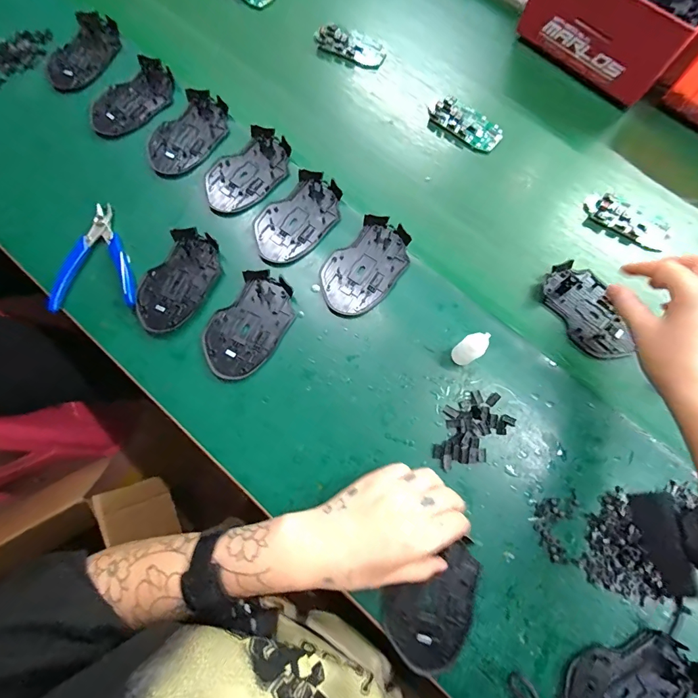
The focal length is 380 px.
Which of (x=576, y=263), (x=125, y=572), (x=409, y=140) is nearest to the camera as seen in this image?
(x=125, y=572)

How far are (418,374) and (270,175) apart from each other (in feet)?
0.945

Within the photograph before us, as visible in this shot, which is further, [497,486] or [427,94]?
[427,94]

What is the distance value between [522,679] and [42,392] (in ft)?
2.771

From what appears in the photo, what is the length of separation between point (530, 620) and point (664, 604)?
119mm

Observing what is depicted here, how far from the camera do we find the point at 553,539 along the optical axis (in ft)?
1.126

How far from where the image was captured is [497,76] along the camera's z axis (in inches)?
19.81

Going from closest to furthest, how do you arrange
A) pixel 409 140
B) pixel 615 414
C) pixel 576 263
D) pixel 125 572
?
1. pixel 125 572
2. pixel 615 414
3. pixel 576 263
4. pixel 409 140

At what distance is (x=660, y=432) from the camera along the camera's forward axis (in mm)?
363

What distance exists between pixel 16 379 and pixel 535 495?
82.6cm

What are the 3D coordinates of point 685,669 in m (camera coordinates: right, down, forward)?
(0.280, 0.267, 0.313)

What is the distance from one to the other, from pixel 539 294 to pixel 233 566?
15.49 inches

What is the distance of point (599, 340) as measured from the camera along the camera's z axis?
0.393m

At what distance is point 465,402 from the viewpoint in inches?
14.69

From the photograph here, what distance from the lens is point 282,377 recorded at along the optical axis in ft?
1.264

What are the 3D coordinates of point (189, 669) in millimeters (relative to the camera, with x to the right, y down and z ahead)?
(-93, 187, 220)

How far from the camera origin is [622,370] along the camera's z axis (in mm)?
386

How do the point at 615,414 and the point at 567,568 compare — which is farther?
the point at 615,414

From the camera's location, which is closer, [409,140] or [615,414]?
[615,414]

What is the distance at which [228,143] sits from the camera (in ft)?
1.482

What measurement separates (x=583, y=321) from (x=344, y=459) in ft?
0.956

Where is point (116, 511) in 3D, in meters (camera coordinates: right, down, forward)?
(-0.432, 0.302, 0.697)

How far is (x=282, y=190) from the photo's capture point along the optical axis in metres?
0.438
